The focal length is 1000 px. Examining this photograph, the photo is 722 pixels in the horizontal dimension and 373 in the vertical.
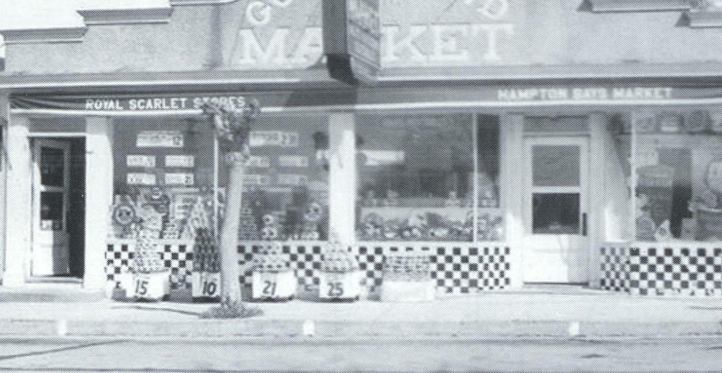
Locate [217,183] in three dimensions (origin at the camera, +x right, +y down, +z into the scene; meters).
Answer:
(-2.40, -0.06, 16.86)

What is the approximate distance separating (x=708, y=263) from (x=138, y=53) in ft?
32.7

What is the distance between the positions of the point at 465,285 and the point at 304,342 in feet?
15.2

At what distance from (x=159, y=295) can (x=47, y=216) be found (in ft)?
10.5

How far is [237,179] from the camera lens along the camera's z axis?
46.9 ft

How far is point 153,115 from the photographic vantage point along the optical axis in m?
16.6

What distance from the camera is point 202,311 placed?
49.0 ft

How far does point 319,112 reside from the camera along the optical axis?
16.4 meters

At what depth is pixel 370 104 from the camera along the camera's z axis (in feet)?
52.7

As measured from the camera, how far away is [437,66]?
52.6 ft

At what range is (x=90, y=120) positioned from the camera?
1699 cm

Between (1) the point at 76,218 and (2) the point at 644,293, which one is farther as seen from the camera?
(1) the point at 76,218

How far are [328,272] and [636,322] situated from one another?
5.15 metres

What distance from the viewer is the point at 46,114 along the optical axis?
1704 centimetres

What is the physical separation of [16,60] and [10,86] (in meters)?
0.64

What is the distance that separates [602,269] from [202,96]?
7.14m

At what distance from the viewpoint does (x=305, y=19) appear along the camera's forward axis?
1650 cm

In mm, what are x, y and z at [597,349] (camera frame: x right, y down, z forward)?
(2706, 1859, 11347)

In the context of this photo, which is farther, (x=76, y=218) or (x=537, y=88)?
(x=76, y=218)

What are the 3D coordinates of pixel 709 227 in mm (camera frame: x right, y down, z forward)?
(5550, 650, 15680)
